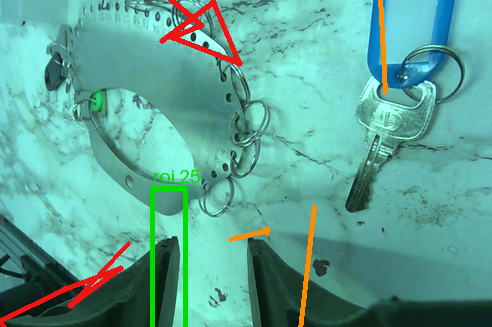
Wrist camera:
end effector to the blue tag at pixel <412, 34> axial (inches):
1
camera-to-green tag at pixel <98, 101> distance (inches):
9
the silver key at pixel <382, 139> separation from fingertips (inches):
3
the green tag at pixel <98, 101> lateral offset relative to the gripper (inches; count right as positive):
-3
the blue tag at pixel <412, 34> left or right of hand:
right
